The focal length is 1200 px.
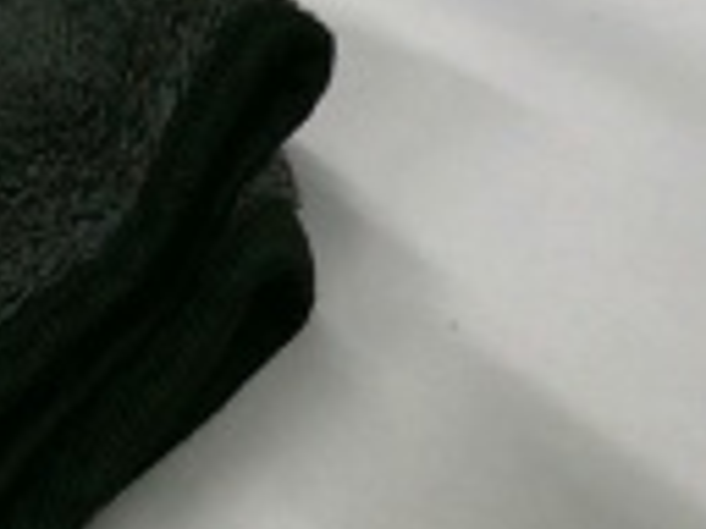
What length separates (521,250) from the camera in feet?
0.52

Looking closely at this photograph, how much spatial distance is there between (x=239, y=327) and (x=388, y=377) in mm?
19

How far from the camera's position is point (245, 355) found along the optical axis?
0.505ft

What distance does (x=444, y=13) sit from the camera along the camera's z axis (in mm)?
182

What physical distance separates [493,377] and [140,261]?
0.05 m

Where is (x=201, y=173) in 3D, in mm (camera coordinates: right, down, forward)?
(-18, -10, 135)

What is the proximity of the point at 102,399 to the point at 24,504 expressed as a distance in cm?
1.7

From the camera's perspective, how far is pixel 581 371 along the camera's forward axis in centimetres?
15.0

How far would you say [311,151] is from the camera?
0.564 feet

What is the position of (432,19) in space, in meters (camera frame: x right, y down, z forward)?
(0.011, -0.037, 0.181)

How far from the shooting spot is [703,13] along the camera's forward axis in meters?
0.18

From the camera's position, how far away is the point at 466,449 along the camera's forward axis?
5.78 inches

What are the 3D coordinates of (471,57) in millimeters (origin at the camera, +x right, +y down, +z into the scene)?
(16, -30, 177)

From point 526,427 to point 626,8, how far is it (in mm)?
66

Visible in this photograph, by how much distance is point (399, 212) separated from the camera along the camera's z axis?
0.17m

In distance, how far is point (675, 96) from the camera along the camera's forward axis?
0.553ft

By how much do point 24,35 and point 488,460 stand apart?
3.23 inches
